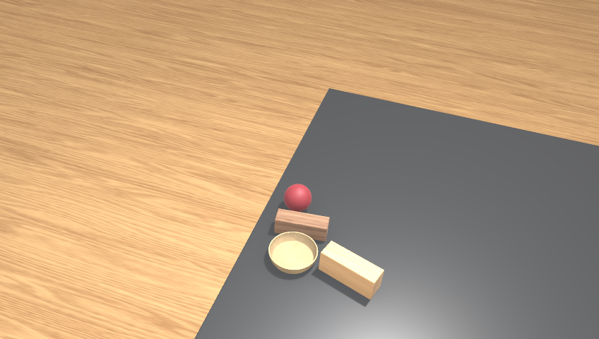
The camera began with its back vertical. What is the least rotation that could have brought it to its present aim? 40 deg.
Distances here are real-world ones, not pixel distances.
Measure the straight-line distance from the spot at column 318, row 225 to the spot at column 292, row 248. 0.067 m.
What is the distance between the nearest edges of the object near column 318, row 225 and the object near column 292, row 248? 0.007 m.
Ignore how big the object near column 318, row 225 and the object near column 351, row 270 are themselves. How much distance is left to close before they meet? 0.038 m.
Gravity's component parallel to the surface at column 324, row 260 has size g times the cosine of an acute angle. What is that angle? 0 deg.
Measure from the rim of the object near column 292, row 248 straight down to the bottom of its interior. 0.018 m.
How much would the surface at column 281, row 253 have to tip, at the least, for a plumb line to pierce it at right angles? 0 deg.
